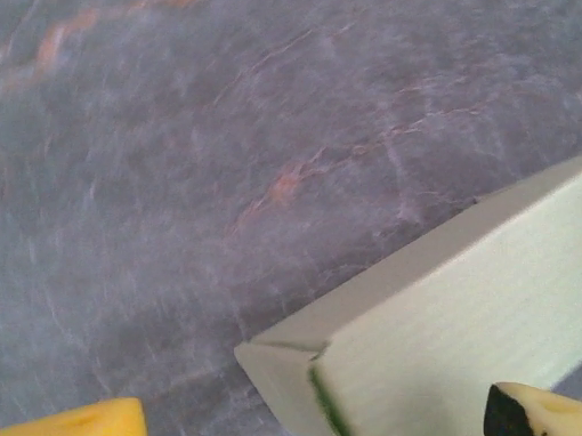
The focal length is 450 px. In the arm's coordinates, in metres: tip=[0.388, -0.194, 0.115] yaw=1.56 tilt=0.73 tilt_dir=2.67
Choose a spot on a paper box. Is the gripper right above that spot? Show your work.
Paper box: at (495, 309)
Where the gripper would land: (294, 399)
Error right in the image ~ 0.052 m
Error up in the image ~ 0.021 m
Image right, in the arm's axes = (cos(yaw), sin(yaw)) = (cos(1.56), sin(1.56)) = (0.011, 1.000)
Image up, in the arm's axes = (-sin(yaw), cos(yaw)) = (-1.000, 0.011)
Move = error right * image right + error up * image up = 0.052 * (0.011, 1.000) + 0.021 * (-1.000, 0.011) = (-0.020, 0.052) m
Target = tip + move = (0.388, -0.194) + (-0.020, 0.052) = (0.368, -0.142) m
Length of the move = sqrt((-0.020)**2 + 0.052**2) = 0.056 m
Lined up (within 0.02 m)? 0.056 >= 0.02, so no
